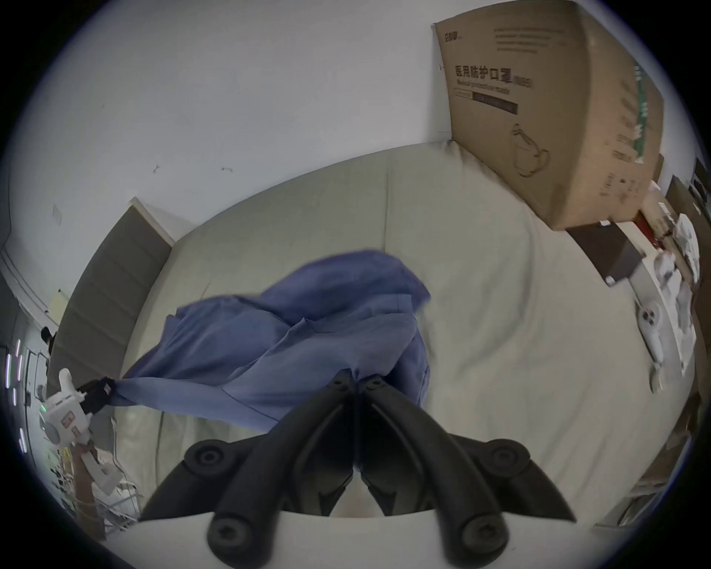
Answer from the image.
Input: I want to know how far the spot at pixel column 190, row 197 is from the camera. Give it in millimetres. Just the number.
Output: 745
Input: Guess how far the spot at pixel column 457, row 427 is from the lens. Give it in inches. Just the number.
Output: 7.7
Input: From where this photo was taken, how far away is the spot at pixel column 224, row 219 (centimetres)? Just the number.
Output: 74.5
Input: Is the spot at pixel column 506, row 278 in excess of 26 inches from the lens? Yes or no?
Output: no
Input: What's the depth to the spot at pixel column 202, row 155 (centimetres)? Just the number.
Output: 60.9
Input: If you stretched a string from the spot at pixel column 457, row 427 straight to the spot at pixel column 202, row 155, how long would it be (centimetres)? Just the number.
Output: 111.8
